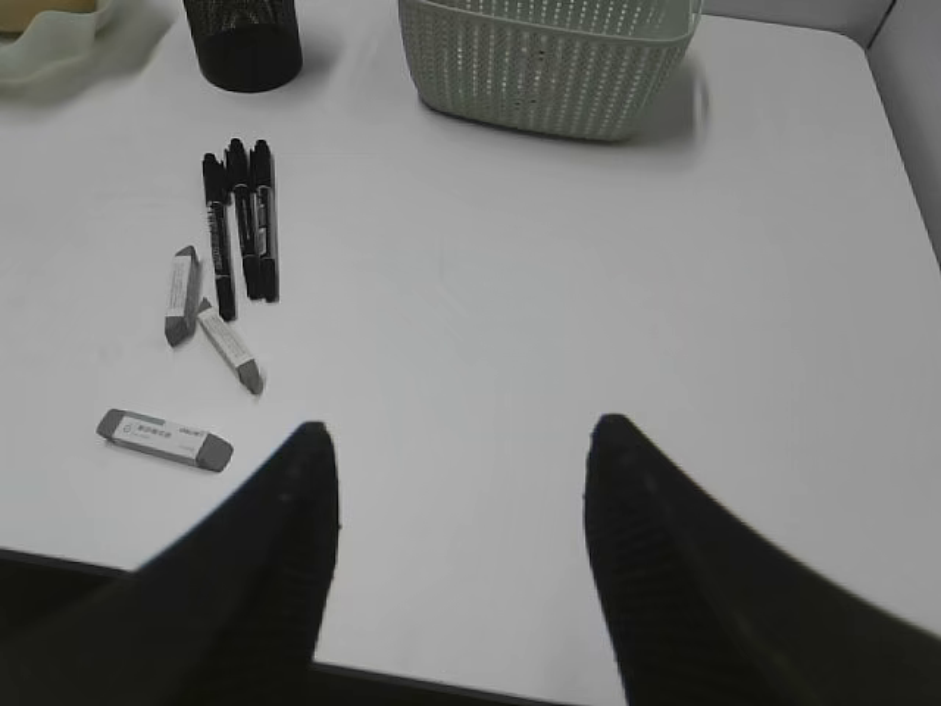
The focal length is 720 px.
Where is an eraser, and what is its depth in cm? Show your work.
Location: (149, 434)
Edges: (102, 422), (229, 457)
Size in pixels = √((229 − 102)² + (457 − 422)²) = 132 px
True size ≈ 6.4 cm
Distance from the camera = focal length × true size ÷ size in pixels = 720 × 6.4 ÷ 132 = 34.9 cm
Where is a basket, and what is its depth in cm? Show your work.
Location: (553, 66)
Edges: (410, 70), (672, 70)
Size in pixels = 672 − 410 = 262 px
True size ≈ 17.6 cm
Distance from the camera = focal length × true size ÷ size in pixels = 720 × 17.6 ÷ 262 = 48.4 cm
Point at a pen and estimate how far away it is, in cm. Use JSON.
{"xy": [213, 175], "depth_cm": 46.1}
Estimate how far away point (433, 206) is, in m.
0.472
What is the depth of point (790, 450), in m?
0.381
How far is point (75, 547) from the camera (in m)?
0.328
